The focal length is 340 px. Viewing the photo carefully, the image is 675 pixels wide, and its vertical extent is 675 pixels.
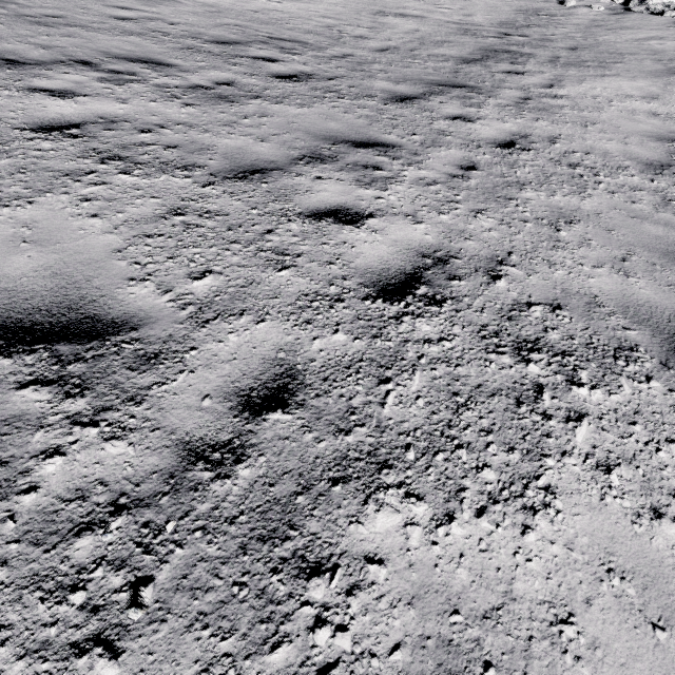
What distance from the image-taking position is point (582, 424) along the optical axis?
1.95 m

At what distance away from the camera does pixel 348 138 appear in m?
4.52

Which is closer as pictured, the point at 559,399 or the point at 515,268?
the point at 559,399

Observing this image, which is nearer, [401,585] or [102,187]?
[401,585]

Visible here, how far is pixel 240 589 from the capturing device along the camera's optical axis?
4.28 ft

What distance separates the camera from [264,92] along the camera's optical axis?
215 inches

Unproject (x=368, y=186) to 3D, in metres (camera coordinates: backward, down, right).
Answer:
(-3.67, -1.64, 0.34)

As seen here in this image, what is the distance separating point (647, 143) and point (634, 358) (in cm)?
553

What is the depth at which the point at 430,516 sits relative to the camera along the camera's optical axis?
1545mm

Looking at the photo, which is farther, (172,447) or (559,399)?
(559,399)

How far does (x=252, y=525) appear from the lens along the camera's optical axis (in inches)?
57.0

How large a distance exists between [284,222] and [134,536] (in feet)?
8.14

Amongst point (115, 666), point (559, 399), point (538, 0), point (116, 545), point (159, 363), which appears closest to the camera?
point (115, 666)

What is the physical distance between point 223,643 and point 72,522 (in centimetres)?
77

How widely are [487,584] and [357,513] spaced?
1.96ft

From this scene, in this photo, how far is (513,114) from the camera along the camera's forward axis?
6098 mm

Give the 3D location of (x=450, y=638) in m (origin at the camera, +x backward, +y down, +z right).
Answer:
(-1.28, 1.14, 0.43)

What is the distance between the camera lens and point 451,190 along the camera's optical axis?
3865 mm

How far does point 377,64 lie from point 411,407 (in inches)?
343

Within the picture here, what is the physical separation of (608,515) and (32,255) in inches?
149

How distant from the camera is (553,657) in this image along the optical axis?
1.28 m

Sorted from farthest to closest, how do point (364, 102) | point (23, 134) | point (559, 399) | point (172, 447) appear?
point (364, 102), point (23, 134), point (559, 399), point (172, 447)

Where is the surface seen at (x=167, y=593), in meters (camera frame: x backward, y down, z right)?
(-1.27, 0.96, -0.64)
